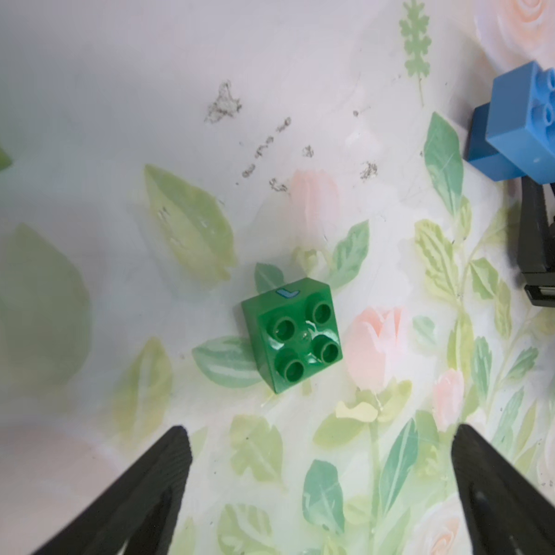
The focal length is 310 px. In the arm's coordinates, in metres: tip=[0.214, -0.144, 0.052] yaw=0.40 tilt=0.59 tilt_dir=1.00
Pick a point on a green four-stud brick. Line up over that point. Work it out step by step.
Green four-stud brick: pixel (292, 334)
Going straight down, the gripper lands at: (287, 397)
Gap right in the picture ≈ 0.002 m
Gap up in the picture ≈ 0.024 m
Picture right, in the arm's axes = (cos(yaw), sin(yaw)) = (cos(0.40), sin(0.40)) = (0.921, 0.389)
Picture up, in the arm's axes = (-sin(yaw), cos(yaw)) = (-0.389, 0.921)
Move = gap right * picture right + gap up * picture up = 0.002 * (0.921, 0.389) + 0.024 * (-0.389, 0.921) = (-0.007, 0.023) m
New position = tip + move = (0.214, -0.144) + (-0.007, 0.023) = (0.207, -0.121) m
Distance to move = sqrt((-0.007)^2 + 0.023^2) = 0.024 m
Lined up before moving (within 0.02 m)? 0.024 >= 0.02, so no
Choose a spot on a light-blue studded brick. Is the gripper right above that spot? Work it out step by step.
Light-blue studded brick: pixel (528, 129)
Going straight down, the gripper lands at: (287, 397)
Gap right in the picture ≈ 0.117 m
Gap up in the picture ≈ 0.102 m
Picture right, in the arm's axes = (cos(yaw), sin(yaw)) = (cos(0.40), sin(0.40)) = (0.921, 0.389)
Picture up, in the arm's axes = (-sin(yaw), cos(yaw)) = (-0.389, 0.921)
Move = gap right * picture right + gap up * picture up = 0.117 * (0.921, 0.389) + 0.102 * (-0.389, 0.921) = (0.068, 0.139) m
New position = tip + move = (0.214, -0.144) + (0.068, 0.139) = (0.282, -0.005) m
Distance to move = sqrt(0.068^2 + 0.139^2) = 0.155 m
Lined up (within 0.02 m)? 0.155 >= 0.02, so no
